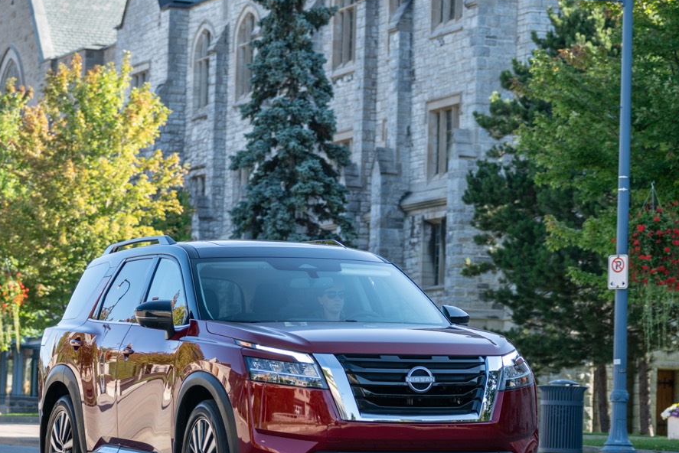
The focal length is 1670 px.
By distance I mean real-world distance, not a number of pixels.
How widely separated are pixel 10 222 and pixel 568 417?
2376cm

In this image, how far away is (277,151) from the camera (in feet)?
138

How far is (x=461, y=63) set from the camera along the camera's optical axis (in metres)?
41.9

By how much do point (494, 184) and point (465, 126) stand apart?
5595 mm

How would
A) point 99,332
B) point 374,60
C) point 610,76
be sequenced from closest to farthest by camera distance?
1. point 99,332
2. point 610,76
3. point 374,60

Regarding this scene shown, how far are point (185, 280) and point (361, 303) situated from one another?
47.2 inches

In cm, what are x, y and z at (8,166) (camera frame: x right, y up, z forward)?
(-945, 171, 4775)

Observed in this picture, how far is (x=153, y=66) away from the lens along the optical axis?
6078cm

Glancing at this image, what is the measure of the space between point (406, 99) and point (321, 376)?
1370 inches

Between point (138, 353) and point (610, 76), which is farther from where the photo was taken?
point (610, 76)

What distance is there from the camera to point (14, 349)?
59527 millimetres

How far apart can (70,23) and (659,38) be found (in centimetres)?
5365

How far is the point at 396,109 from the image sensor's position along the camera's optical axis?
1752 inches

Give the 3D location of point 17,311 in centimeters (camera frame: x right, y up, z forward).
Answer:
(-808, -213, 4203)

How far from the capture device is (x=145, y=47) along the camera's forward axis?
202ft

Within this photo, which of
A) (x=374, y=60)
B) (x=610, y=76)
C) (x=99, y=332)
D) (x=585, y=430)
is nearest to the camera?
(x=99, y=332)

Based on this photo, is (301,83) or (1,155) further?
(1,155)

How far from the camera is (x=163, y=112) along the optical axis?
152 ft

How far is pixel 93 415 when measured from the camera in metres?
12.0

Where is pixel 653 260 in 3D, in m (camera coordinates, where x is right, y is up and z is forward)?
(4.37, -0.47, 23.22)

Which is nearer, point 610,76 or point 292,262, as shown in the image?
point 292,262

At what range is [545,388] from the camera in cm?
2208

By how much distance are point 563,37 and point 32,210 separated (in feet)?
50.1
